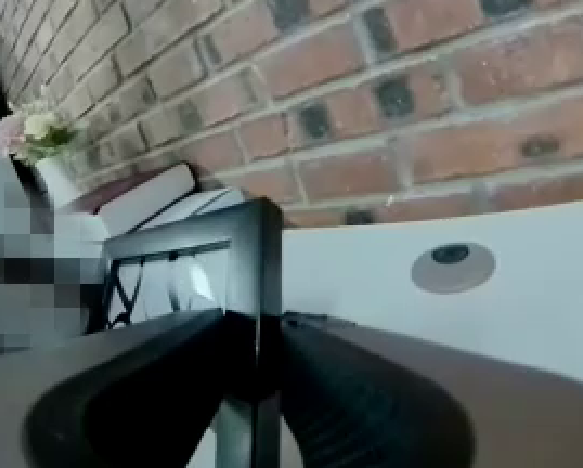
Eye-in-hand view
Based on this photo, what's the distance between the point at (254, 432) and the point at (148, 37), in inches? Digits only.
17.7
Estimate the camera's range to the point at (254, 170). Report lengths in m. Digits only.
0.389
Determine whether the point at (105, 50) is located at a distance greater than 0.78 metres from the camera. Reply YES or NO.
NO
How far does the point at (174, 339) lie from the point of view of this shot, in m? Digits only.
0.090
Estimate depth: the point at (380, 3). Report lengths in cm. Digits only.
22.5
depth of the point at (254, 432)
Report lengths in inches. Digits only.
4.5
